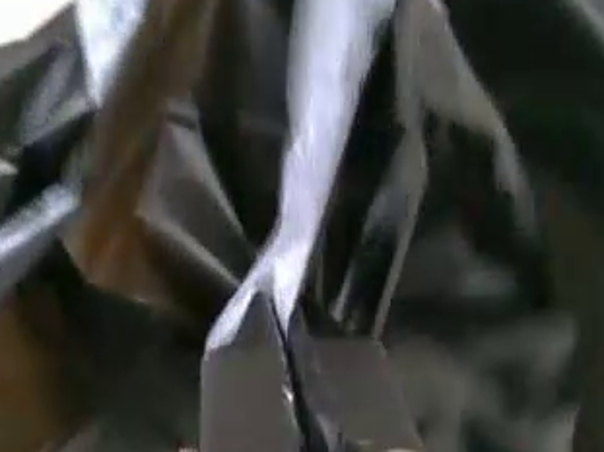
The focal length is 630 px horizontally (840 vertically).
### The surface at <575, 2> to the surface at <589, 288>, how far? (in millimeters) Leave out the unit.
116

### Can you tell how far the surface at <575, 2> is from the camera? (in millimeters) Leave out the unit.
338

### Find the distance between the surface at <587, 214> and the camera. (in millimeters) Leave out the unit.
362

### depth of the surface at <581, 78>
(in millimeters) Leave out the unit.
344

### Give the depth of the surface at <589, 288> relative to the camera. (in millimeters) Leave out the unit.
373

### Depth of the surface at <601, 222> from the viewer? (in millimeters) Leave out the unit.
360

